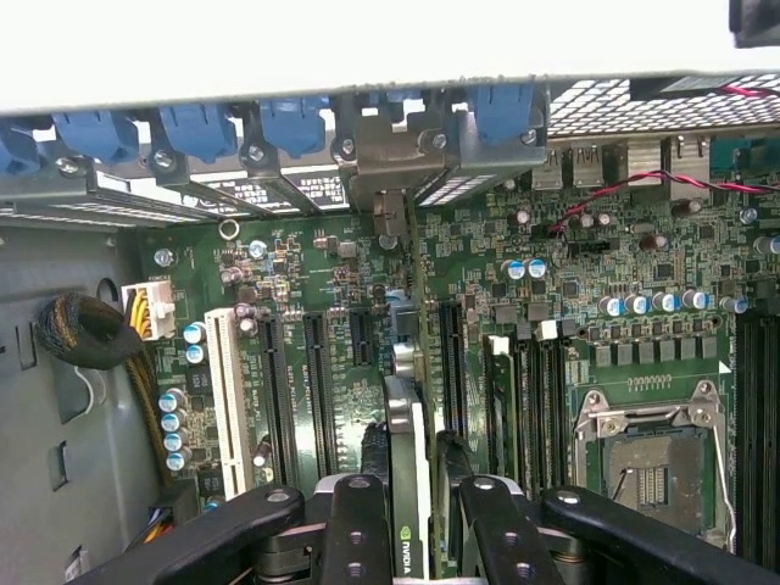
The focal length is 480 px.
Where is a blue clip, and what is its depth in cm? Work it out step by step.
Location: (293, 123)
Edges: (262, 127), (324, 127)
Span in pixels = 324 - 262 = 62 px
True span: about 1.2 cm
Distance = focal length * true span / span in pixels = 480 * 1.2 / 62 = 9.3 cm
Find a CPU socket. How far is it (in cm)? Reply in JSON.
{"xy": [645, 456], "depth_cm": 23.2}
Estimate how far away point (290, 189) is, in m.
0.136
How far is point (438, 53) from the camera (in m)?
0.067
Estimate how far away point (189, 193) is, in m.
0.123
